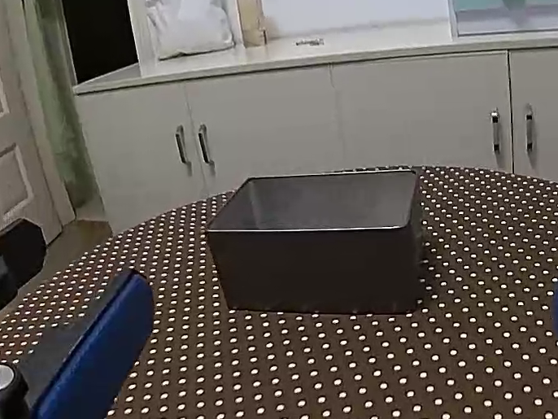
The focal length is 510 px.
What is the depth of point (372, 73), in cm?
105.3
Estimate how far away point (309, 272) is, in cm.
32.6
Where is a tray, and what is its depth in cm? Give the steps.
Location: (294, 242)
Opposite edges: (210, 250), (421, 240)
Size in the image = sqrt((421 - 210)^2 + (250 - 240)^2) = 211 px
Actual size: about 14.4 cm
Depth = focal length * actual size / size in the image = 510 * 14.4 / 211 = 34.8 cm
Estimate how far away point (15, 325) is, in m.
0.333
